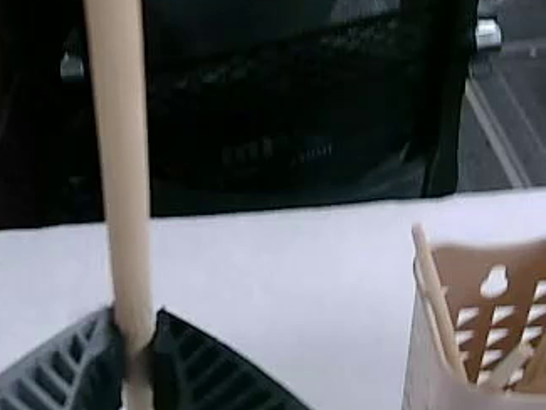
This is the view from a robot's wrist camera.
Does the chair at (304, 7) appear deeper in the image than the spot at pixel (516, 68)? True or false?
False
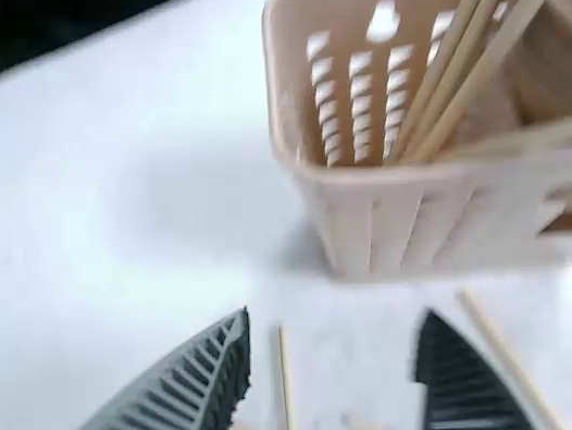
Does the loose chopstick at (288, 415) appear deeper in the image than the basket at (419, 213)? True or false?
True
